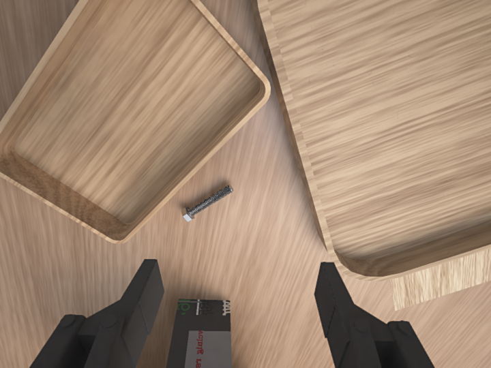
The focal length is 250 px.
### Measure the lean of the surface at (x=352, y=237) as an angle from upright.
90 degrees

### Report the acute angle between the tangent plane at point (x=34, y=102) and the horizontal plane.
90 degrees

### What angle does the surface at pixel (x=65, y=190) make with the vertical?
1 degree

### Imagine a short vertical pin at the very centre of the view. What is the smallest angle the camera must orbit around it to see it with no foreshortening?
63 degrees

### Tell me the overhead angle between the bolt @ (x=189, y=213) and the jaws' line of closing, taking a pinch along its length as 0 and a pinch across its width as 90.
33 degrees

